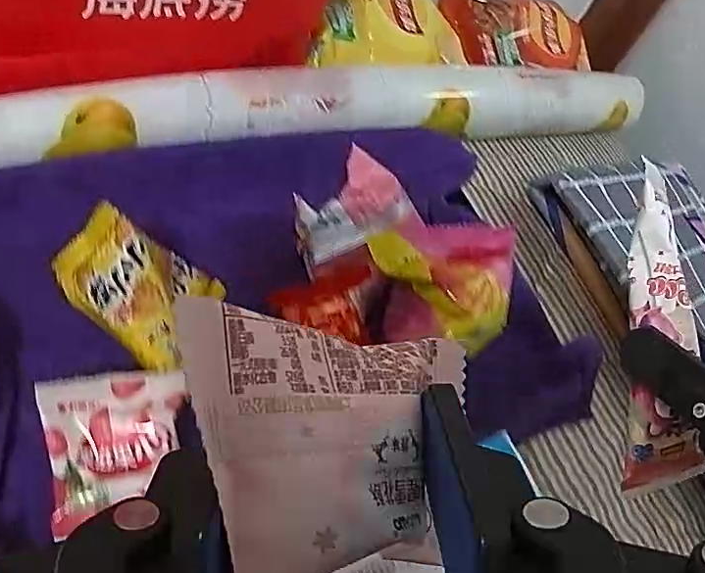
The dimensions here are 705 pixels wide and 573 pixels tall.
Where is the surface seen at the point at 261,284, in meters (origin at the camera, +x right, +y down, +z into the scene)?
(-0.050, -0.001, 0.329)

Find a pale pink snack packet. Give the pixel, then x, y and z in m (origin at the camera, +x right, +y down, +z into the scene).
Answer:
(319, 410), at (-0.006, 0.021, 0.101)

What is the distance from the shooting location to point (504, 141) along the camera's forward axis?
1.693 feet

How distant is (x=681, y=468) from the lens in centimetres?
19.9

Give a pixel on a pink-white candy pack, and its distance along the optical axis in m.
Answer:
[103, 430], 0.238 m

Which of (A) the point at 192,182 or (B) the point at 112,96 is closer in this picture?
(B) the point at 112,96

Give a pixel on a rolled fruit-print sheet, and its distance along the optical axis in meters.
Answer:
(152,126), 0.300 meters

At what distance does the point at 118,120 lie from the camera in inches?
11.29

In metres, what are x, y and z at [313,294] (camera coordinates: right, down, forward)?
(-0.020, 0.004, 0.310)

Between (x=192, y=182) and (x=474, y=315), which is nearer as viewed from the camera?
(x=474, y=315)

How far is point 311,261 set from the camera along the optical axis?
0.330 m

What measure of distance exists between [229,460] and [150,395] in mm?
177

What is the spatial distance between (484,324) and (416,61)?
255 mm

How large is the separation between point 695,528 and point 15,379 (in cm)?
43.8

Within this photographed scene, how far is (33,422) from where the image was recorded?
23.9cm

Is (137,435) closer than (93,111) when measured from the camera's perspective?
Yes

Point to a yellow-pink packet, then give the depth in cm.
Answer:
(446, 283), 29.2 cm

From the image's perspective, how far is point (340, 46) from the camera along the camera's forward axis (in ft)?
1.374

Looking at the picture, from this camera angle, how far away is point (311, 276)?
1.089ft

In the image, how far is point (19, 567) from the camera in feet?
0.232

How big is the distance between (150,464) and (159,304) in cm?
7.1

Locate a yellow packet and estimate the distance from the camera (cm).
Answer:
(127, 283), 24.8 cm
